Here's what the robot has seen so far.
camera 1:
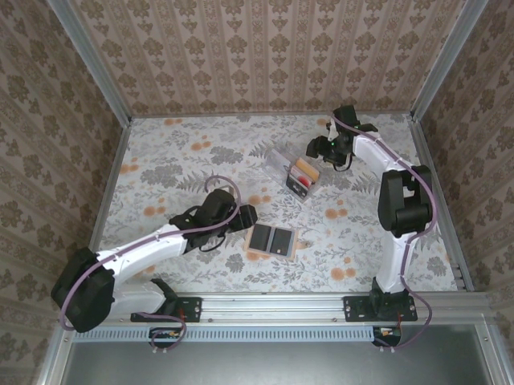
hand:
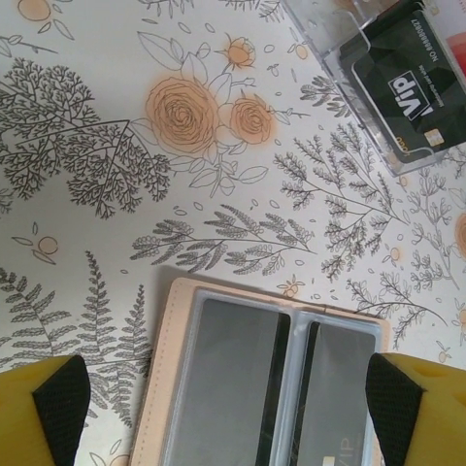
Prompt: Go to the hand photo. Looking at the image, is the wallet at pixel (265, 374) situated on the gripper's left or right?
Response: Right

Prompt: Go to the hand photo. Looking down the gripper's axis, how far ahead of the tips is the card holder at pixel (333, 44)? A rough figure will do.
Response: 21 centimetres

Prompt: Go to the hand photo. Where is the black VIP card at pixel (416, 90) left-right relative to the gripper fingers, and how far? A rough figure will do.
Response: Right 12 centimetres

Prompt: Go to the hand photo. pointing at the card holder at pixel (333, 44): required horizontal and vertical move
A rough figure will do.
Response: Right 7 centimetres, up 8 centimetres

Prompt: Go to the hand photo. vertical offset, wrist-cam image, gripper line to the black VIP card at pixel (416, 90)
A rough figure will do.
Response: Up 5 centimetres

